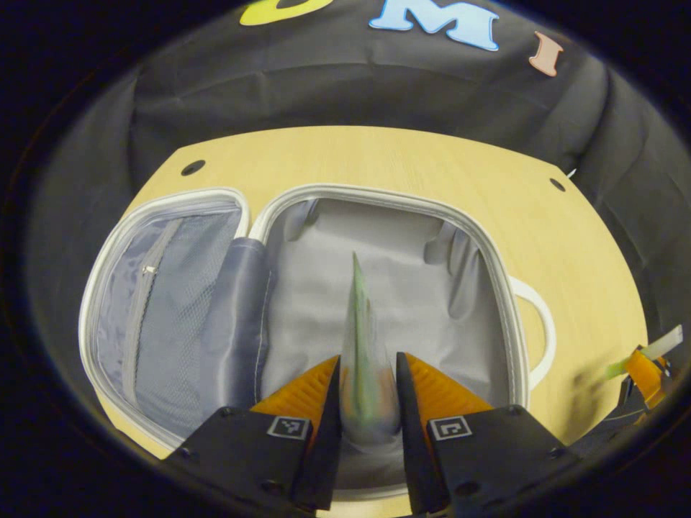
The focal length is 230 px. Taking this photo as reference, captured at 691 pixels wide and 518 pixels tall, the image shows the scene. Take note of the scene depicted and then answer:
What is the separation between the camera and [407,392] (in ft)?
0.289

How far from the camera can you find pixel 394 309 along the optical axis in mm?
200

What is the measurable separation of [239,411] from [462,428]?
80 mm

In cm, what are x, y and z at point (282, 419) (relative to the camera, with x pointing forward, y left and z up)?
(6.2, 2.5, -6.5)

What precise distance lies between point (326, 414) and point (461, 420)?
53mm

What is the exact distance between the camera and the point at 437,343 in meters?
0.177

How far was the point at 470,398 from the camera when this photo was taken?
0.072m

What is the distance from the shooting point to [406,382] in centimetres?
9.9

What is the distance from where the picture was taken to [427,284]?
217 millimetres

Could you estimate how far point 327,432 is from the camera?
60 mm

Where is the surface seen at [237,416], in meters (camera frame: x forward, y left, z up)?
(0.059, 0.043, -0.065)

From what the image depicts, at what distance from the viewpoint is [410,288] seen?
0.215 m

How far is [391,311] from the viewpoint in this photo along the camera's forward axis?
19.9cm

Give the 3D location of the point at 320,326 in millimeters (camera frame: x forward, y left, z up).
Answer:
(191, 23, -66)
